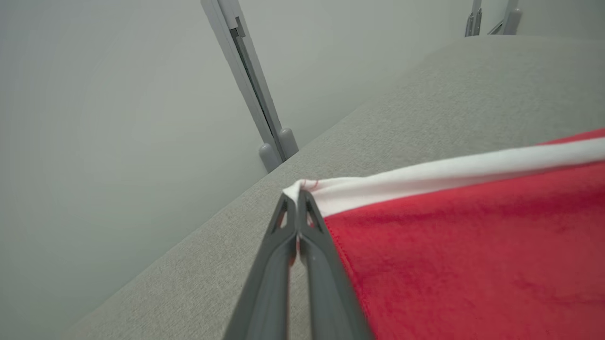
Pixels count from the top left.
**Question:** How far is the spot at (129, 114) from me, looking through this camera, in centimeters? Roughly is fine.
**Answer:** Close to 37 centimeters.

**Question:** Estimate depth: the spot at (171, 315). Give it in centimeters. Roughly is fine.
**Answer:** It's 19 centimeters away.

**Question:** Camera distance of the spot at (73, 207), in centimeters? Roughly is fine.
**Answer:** It's about 38 centimeters away.

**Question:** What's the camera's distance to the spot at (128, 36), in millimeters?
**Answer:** 339 millimeters or so.

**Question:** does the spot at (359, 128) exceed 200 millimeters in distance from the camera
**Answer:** yep

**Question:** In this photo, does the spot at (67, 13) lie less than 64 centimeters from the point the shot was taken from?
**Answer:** yep

